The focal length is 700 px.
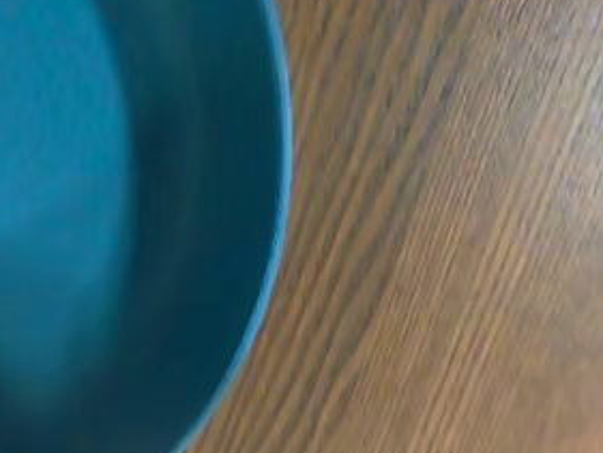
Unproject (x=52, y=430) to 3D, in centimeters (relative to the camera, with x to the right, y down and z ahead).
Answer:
(-7.2, 5.9, 19.2)

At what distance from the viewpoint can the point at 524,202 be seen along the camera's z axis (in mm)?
190

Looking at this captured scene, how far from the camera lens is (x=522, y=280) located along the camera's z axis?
194 millimetres

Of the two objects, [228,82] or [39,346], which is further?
[39,346]

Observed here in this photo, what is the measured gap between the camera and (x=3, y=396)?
19.5 centimetres

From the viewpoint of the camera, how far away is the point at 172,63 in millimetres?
181

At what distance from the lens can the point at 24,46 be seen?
18.2 cm

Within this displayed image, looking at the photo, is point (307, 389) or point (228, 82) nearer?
point (228, 82)

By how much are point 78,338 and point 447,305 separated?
0.104 metres

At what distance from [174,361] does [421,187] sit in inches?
3.16

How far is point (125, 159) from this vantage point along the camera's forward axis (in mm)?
187

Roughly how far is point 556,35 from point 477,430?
0.109 m

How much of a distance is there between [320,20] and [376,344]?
3.46 inches

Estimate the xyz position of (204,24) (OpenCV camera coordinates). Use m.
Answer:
(-0.024, -0.049, 0.172)

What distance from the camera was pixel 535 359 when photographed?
198 mm

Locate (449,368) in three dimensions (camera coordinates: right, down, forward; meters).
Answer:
(0.041, 0.040, 0.198)

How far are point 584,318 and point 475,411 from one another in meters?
0.039

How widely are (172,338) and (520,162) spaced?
10.3cm

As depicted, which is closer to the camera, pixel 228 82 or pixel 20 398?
pixel 228 82

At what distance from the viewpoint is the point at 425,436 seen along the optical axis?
20.1cm

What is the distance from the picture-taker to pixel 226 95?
174 mm
